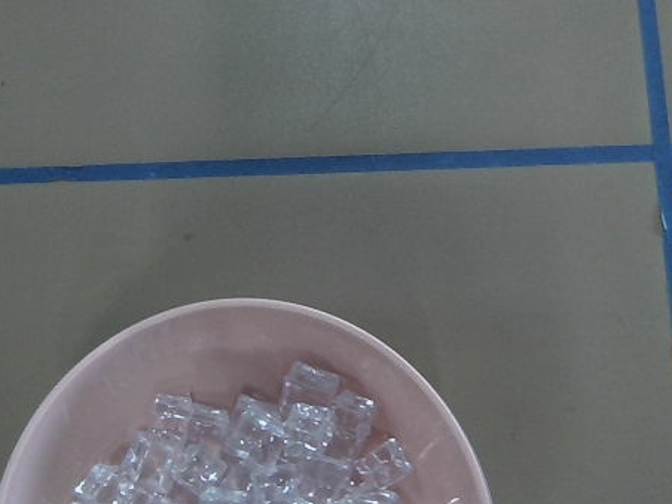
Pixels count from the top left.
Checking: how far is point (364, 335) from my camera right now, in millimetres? 281 millimetres
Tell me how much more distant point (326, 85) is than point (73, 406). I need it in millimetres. 109 millimetres
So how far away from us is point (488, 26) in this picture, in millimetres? 409 millimetres
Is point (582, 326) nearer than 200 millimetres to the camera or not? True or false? false
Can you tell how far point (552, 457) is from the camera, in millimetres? 365 millimetres
